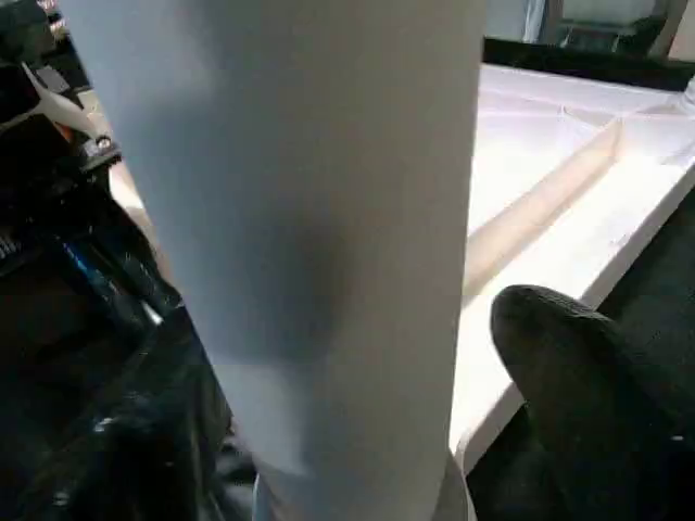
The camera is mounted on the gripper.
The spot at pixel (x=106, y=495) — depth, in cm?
5.2 centimeters

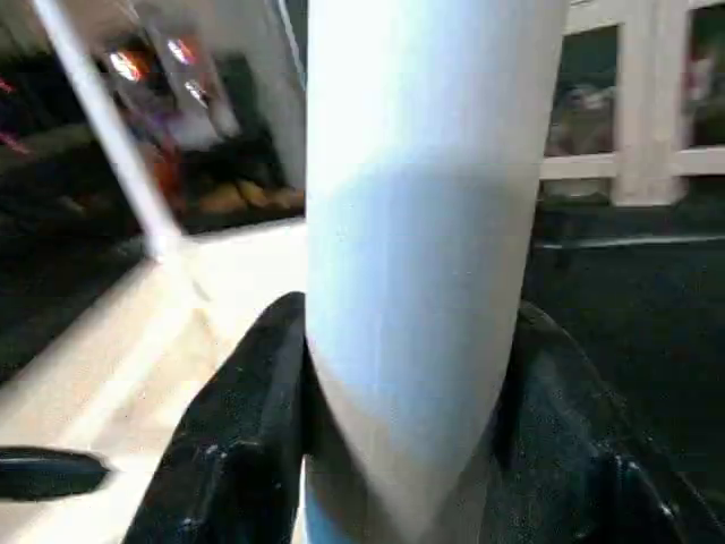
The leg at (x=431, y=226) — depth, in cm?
6.7 centimeters

